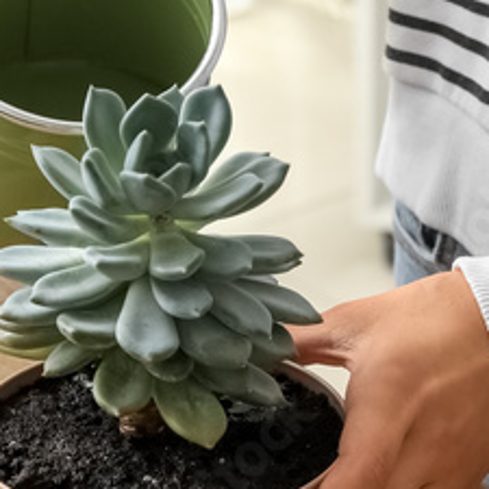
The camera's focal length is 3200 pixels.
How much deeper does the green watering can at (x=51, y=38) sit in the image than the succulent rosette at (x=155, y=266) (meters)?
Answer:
0.23 m.
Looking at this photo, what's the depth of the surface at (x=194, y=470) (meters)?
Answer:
1.16 m.
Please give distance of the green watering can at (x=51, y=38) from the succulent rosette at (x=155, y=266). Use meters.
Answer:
0.25 m.
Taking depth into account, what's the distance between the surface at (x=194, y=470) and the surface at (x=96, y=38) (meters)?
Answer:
0.25 m.
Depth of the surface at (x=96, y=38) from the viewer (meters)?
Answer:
1.34 m.
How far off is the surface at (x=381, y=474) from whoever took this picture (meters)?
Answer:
1.17 m.
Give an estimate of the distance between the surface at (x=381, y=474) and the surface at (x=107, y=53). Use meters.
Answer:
0.26 m.
